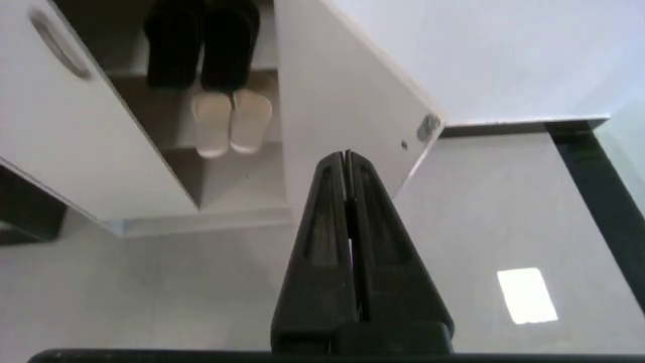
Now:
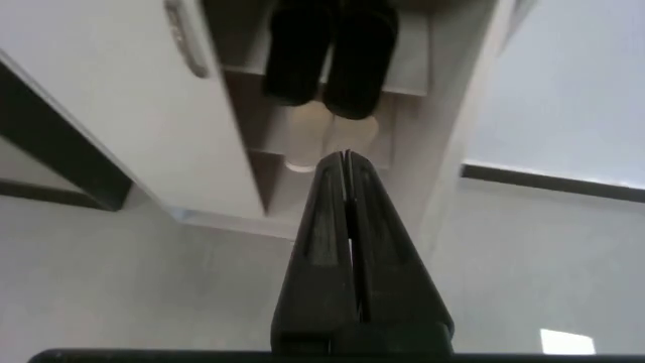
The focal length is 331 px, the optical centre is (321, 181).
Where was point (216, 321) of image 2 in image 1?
[174, 317]
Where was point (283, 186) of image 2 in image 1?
[210, 177]
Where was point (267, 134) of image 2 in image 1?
[178, 131]
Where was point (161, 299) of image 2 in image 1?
[117, 311]
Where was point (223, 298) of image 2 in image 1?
[177, 295]
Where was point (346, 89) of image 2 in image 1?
[218, 71]
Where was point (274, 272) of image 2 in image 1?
[221, 260]
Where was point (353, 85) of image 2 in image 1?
[223, 67]
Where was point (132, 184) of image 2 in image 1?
[66, 208]
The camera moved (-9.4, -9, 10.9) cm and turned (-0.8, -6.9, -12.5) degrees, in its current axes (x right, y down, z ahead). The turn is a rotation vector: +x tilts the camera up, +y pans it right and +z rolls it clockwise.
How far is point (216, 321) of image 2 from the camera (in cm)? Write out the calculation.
In image 1: (174, 317)
Lens distortion: small
Corrected for the turn = (174, 317) rotated by (0.8, 6.9, 12.5) degrees = (196, 276)
Disparity in y = 276 - 321 = -45 px
Pixels from centre = 276 - 181 = 95 px
Depth = (focal length * move down - pixels from centre * move ahead) / disparity = (331 * (-9) - 95 * 10.9) / (-45) = (-2979 - 1035.5) / (-45) = -4014.5 / (-45) = 89.2 cm
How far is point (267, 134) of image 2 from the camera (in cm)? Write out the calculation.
In image 1: (178, 131)
Lens distortion: small
Corrected for the turn = (178, 131) rotated by (0.8, 6.9, 12.5) degrees = (236, 104)
Disparity in x = 236 - 267 = -31 px
Pixels from centre = 236 - 321 = -85 px
Depth = (focal length * move right - pixels from centre * move ahead) / disparity = (331 * (-9.4) - (-85) * 10.9) / (-31) = (-3111.4 - (-926.5)) / (-31) = -2184.9 / (-31) = 70.5 cm
